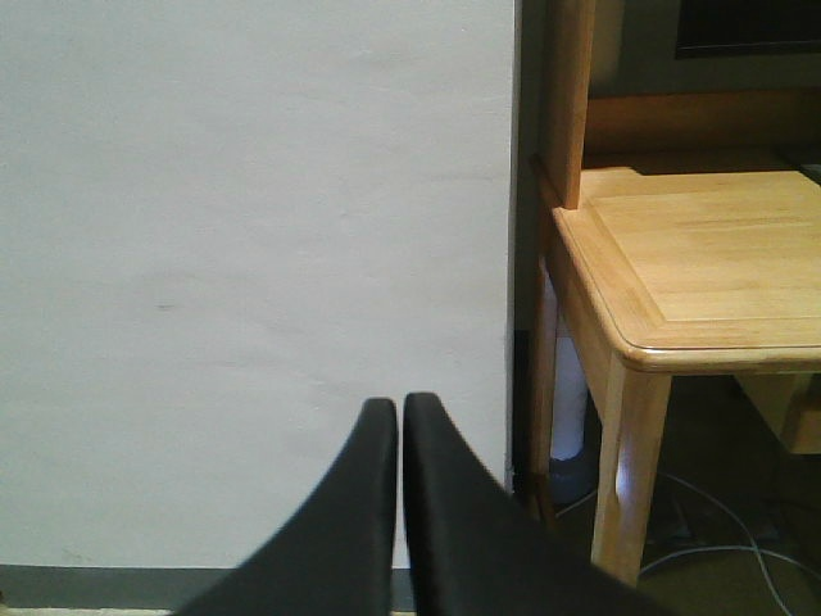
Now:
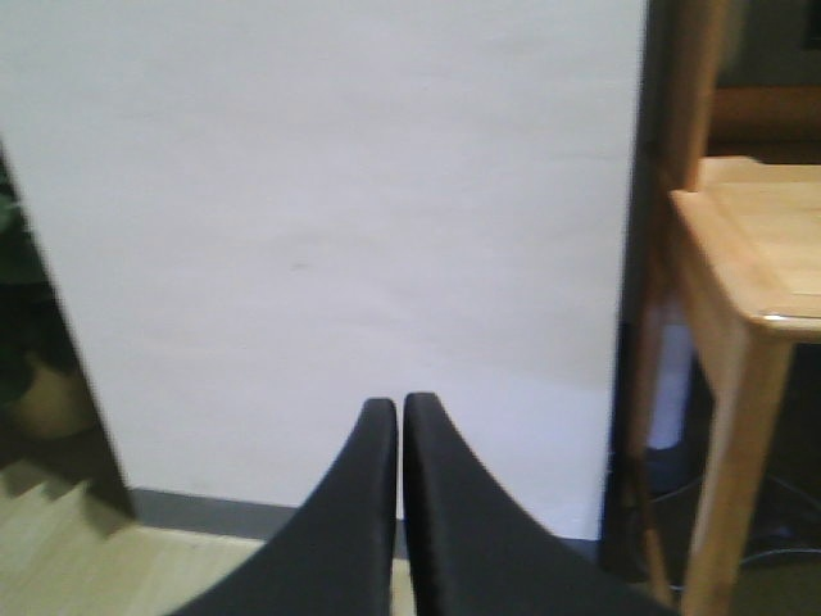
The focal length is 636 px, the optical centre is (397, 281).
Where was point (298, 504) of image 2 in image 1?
[187, 560]
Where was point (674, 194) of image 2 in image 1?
[555, 212]
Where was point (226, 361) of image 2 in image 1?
[90, 412]
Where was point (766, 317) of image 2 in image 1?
[642, 350]
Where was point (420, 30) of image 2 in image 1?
[277, 43]
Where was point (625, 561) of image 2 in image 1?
hidden
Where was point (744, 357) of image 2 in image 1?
[627, 390]
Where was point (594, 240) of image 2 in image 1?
[479, 262]
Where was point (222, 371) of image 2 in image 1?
[86, 424]
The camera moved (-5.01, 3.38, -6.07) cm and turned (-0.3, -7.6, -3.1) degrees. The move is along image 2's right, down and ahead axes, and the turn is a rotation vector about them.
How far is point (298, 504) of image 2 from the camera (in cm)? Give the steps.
In image 1: (187, 560)
Lens distortion: small
With the camera's turn undone = (187, 560) rotated by (0.3, 7.6, 3.1) degrees = (264, 537)
Disparity in x = 264 - 298 = -34 px
Pixels from centre = 264 - 397 = -133 px
Depth = (focal length * move right - pixels from centre * move ahead) / disparity = (636 * (-5.01) - (-133) * (-6.07)) / (-34) = (-3186.36 - 807.31) / (-34) = -3993.67 / (-34) = 117.5 cm
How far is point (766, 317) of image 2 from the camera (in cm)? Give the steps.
In image 1: (642, 350)
Lens distortion: small
With the camera's turn undone = (642, 350) rotated by (0.3, 7.6, 3.1) degrees = (740, 367)
Disparity in y = 367 - 317 = 50 px
Pixels from centre = 367 - 281 = 86 px
Depth = (focal length * move down - pixels from centre * move ahead) / disparity = (636 * 3.38 - 86 * (-6.07)) / 50 = (2149.68 - (-522.02)) / 50 = 2671.7 / 50 = 53.4 cm
